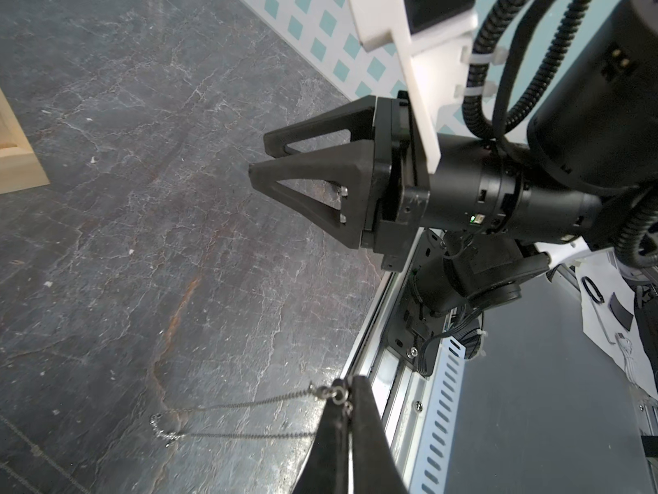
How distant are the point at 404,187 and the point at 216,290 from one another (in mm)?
202

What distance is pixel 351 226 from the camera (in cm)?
16.7

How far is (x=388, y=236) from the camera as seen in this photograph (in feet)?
0.51

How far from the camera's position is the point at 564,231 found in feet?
0.50

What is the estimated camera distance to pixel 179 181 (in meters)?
0.29

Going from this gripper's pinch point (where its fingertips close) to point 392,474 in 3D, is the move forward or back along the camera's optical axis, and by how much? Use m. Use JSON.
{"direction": "back", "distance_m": 0.037}

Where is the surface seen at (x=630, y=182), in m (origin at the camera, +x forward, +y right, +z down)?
(0.113, 0.133, -0.027)

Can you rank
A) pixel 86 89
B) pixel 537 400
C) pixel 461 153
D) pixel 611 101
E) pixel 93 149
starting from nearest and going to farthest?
pixel 611 101
pixel 461 153
pixel 93 149
pixel 86 89
pixel 537 400

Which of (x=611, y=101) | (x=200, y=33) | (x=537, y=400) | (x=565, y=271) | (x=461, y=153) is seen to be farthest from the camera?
(x=565, y=271)

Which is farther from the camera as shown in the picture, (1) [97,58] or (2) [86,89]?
(1) [97,58]

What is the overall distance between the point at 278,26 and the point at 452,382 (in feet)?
2.22

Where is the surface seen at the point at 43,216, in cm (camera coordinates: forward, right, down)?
(23.3, -22.7, -2.3)

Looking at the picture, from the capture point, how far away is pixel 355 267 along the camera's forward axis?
0.34 metres

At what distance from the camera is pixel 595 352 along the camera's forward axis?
1.599 ft

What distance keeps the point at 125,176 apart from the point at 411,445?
1.216ft

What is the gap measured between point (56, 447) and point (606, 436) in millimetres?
647

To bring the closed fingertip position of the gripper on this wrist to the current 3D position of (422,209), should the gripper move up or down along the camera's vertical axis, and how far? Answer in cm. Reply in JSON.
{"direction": "up", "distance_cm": 6.6}

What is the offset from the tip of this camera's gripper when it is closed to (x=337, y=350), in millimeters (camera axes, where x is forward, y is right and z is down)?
(190, 3, 52)

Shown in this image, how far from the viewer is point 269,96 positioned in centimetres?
41.3

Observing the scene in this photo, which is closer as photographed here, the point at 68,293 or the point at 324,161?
the point at 324,161

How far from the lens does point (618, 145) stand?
105mm

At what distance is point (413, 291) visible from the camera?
0.35m

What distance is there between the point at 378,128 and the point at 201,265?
0.663 ft

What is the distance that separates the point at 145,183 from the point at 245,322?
0.526 ft

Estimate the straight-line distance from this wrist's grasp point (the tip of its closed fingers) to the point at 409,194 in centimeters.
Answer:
8.6

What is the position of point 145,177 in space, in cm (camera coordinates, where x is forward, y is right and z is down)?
(28.1, -18.0, -6.4)

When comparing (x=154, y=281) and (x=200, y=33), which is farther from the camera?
(x=200, y=33)
